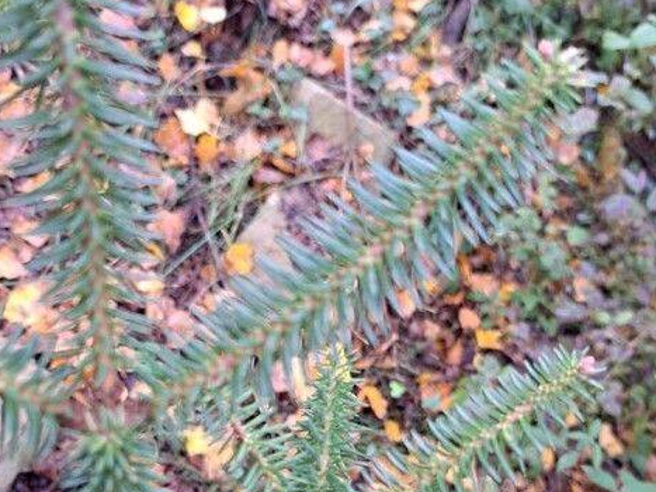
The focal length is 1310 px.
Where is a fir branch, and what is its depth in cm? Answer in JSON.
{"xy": [386, 232], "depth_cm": 52.3}
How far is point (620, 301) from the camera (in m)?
1.200
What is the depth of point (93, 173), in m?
0.500
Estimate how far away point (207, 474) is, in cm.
100.8
